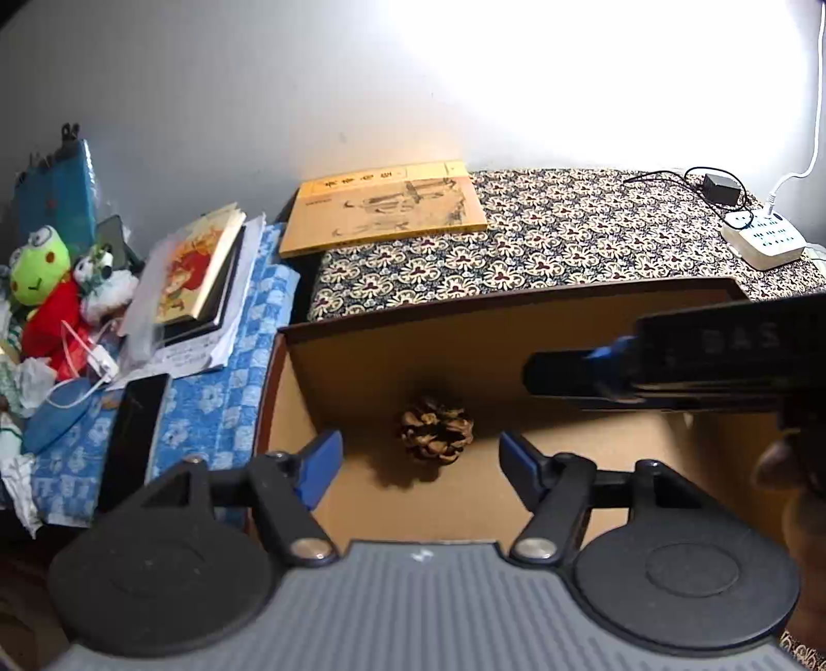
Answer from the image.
how far is the dark phone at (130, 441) from the camera along each axis (x right, y down, z forward)? give three numbers in inches. (-11.6, 3.9, 11.5)
in camera coordinates (x right, y down, z forward), what is the position of the pine cone? use inches. (0.3, 2.2, 9.5)
